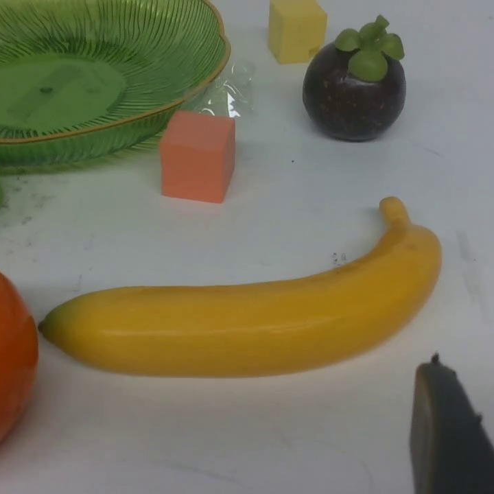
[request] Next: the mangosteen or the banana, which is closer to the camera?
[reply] banana
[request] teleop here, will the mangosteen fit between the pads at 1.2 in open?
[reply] no
